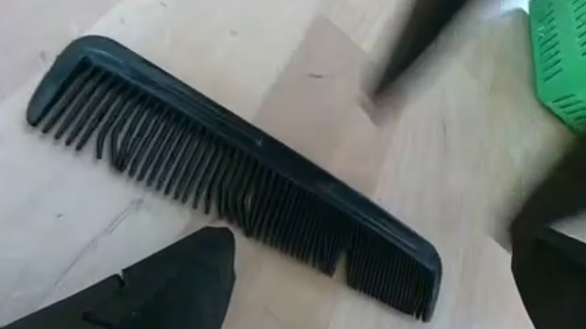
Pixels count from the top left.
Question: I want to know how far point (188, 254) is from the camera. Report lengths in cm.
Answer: approx. 8.5cm

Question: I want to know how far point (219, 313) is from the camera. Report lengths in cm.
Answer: approx. 9.8cm

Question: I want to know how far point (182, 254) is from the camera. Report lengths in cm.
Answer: approx. 8.5cm

